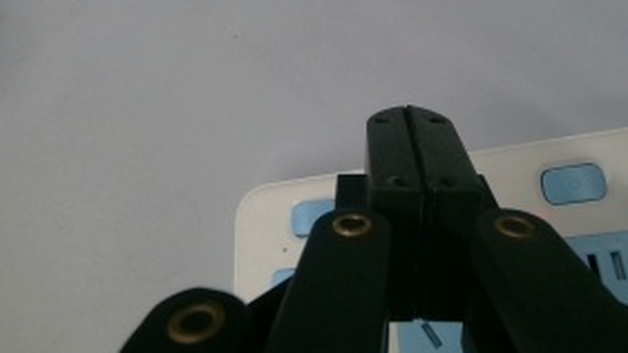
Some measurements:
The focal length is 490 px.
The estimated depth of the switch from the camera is 15 centimetres.
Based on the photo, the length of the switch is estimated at 2 centimetres.
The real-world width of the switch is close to 1 centimetre.
